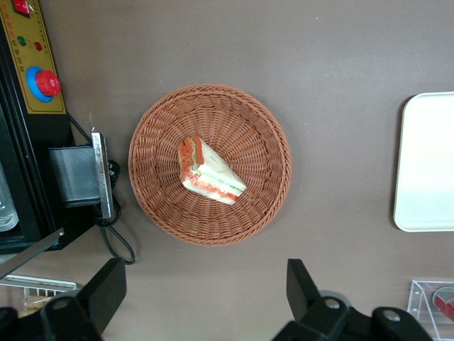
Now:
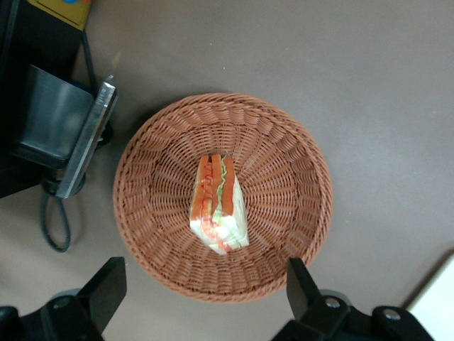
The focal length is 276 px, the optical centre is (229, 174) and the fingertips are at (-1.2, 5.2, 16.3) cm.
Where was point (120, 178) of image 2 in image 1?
[136, 188]
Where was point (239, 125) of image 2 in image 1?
[190, 111]
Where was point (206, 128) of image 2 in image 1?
[172, 126]
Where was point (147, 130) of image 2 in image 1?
[134, 148]
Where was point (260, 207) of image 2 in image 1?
[238, 156]
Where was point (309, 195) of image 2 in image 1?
[263, 127]
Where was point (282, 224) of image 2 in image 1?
[261, 159]
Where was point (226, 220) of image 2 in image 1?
[202, 168]
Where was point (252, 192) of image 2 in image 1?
[226, 149]
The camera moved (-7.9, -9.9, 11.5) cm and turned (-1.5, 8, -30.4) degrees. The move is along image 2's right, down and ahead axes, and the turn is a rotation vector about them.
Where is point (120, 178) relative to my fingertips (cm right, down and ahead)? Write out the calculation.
In image 1: (136, 188)
Lens distortion: small
Corrected for the turn = (136, 188) rotated by (1.5, -8, 30.4) degrees = (100, 119)
Parallax in y = 119 − 178 = -59 px
Pixels from centre = 119 − 174 = -55 px
Depth = (focal length × move down − pixels from centre × move ahead) ÷ parallax = (276 × (-9.9) − (-55) × 11.5) ÷ (-59) = (-2732.4 − (-632.5)) ÷ (-59) = -2099.9 ÷ (-59) = 35.6 cm
Right of the camera = (x − centre x) × depth ÷ focal length = (120 − 229) × 35.6 ÷ 276 = -14.1 cm
Down from the camera = (y − centre y) × depth ÷ focal length = (178 − 174) × 35.6 ÷ 276 = 0.5 cm
From the fingertips = (right, down, depth) − fingertips = (-14.1, 0.5, 35.6) − (-1.2, 5.2, 16.3) = (-12.9, -4.7, 19.3) cm
Would the fingertips close on that exact spot? no
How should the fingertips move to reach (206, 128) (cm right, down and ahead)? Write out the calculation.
In image 1: (172, 126)
Lens distortion: small
Corrected for the turn = (172, 126) rotated by (1.5, -8, 30.4) degrees = (168, 84)
Parallax in y = 84 − 128 = -44 px
Pixels from centre = 84 − 174 = -90 px
Depth = (focal length × move down − pixels from centre × move ahead) ÷ parallax = (276 × (-9.9) − (-90) × 11.5) ÷ (-44) = (-2732.4 − (-1035)) ÷ (-44) = -1697.4 ÷ (-44) = 38.6 cm
Right of the camera = (x − centre x) × depth ÷ focal length = (206 − 229) × 38.6 ÷ 276 = -3.2 cm
Down from the camera = (y − centre y) × depth ÷ focal length = (128 − 174) × 38.6 ÷ 276 = -6.4 cm
From the fingertips = (right, down, depth) − fingertips = (-3.2, -6.4, 38.6) − (-1.2, 5.2, 16.3) = (-2.0, -11.6, 22.3) cm
Would the fingertips close on that exact spot? no
